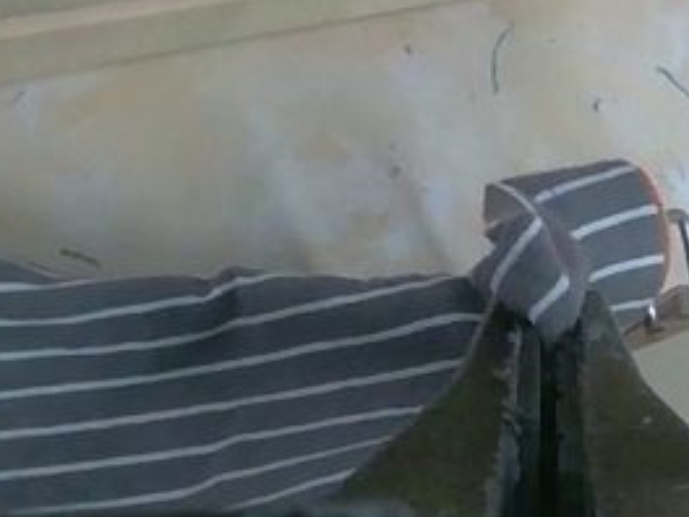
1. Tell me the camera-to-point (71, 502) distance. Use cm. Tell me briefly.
21.3cm, roughly.
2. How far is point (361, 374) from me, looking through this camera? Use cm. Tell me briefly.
Estimated at 21.6cm.
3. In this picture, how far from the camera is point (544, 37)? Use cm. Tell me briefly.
It's roughly 26.6cm from the lens.
